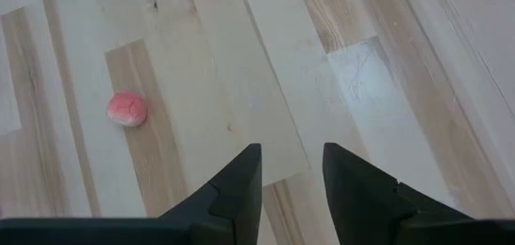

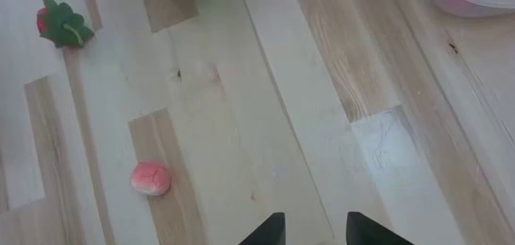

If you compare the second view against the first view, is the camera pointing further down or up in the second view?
up
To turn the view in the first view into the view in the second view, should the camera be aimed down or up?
up
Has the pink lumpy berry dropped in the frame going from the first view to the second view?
yes
